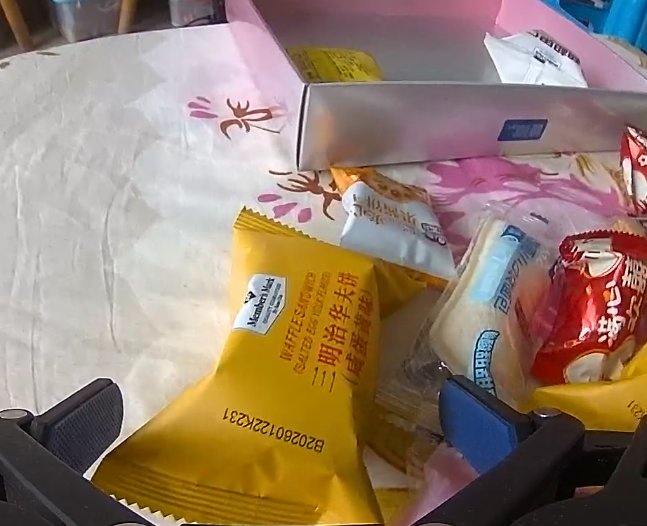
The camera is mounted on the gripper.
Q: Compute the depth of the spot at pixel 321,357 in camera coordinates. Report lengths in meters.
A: Estimated at 0.131 meters.
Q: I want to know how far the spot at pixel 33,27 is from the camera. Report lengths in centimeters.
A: Approximately 94.6 centimeters.
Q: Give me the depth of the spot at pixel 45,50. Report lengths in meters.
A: About 0.309 meters from the camera.
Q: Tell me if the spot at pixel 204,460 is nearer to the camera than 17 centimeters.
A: yes
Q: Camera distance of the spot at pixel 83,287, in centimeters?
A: 18.6 centimeters.
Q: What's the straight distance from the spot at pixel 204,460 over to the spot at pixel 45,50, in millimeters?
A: 322 millimeters
